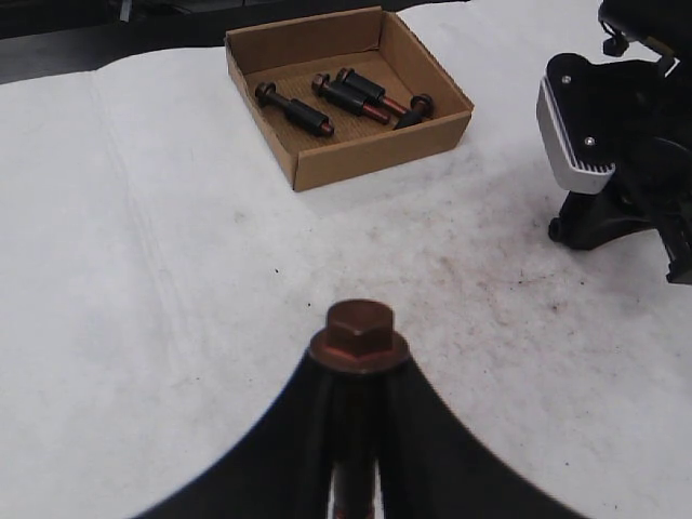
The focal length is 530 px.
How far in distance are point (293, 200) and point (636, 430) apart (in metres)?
0.268

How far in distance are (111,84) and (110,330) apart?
22.5 cm

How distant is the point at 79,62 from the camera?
1.498 ft

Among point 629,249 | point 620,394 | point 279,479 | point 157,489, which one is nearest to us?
point 279,479

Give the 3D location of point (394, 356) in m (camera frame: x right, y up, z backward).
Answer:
(0.009, -0.024, -0.105)

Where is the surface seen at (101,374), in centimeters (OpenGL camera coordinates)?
(-13.9, -7.8, -30.4)

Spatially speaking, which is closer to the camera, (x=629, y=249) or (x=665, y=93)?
(x=665, y=93)

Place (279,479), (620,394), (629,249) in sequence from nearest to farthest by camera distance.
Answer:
(279,479) → (620,394) → (629,249)

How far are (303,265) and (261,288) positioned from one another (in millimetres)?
33

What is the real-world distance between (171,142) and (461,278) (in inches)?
9.58

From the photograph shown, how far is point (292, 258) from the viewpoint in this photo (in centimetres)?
36.7

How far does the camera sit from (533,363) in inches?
13.48

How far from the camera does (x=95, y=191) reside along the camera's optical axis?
0.380 meters

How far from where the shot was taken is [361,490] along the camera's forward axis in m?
0.109

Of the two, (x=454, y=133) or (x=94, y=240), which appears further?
(x=454, y=133)

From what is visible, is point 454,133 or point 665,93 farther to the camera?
point 454,133

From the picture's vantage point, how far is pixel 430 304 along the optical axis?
1.178 ft

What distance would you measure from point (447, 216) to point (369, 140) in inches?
3.29

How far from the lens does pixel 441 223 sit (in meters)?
0.403

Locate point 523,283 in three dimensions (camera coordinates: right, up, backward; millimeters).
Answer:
(125, -34, -379)

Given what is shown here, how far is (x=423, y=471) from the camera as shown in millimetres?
71

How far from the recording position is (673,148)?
0.282 metres

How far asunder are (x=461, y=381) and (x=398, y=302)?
64mm
